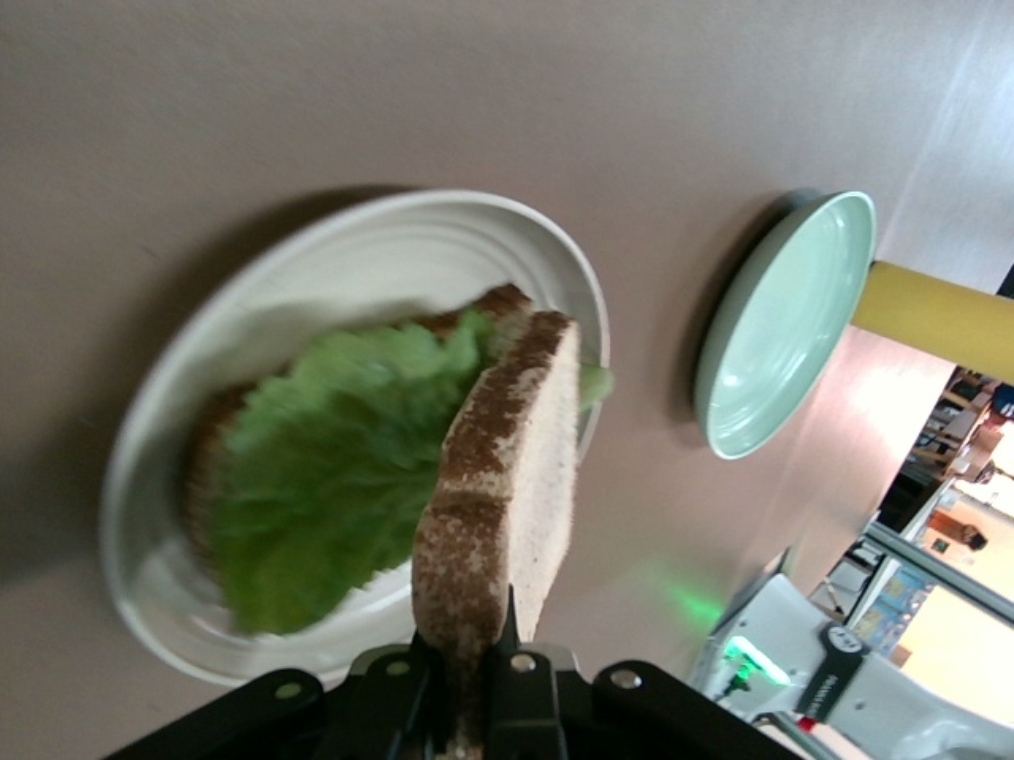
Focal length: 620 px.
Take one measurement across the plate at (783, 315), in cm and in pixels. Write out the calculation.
Real span ≈ 18.9 cm
Opposite edges: (712, 448), (848, 192)
Span in the image = √((848 - 712)² + (448 - 192)²) = 290 px
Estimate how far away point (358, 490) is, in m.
0.205
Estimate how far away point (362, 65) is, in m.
0.175
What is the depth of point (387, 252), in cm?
19.8
